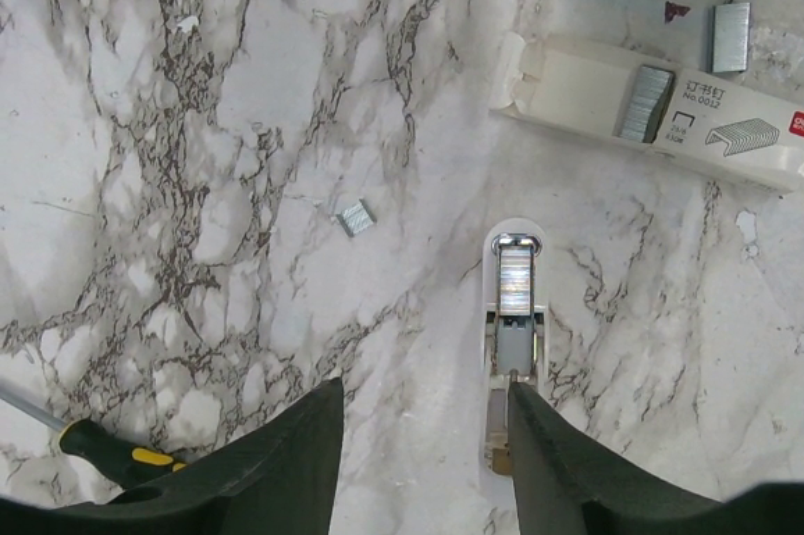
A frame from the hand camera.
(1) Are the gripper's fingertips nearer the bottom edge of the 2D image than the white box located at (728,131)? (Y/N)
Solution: Y
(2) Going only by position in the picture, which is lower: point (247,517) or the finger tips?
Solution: point (247,517)
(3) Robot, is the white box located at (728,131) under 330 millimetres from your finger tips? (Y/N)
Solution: Y
